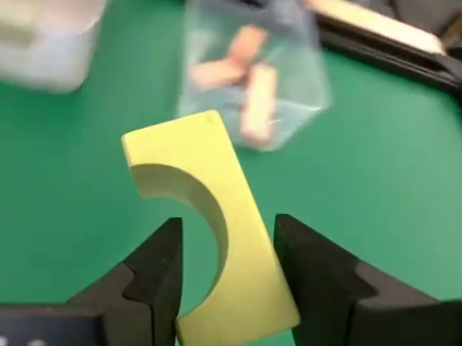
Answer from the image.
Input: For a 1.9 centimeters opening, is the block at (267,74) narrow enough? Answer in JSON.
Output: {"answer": false}
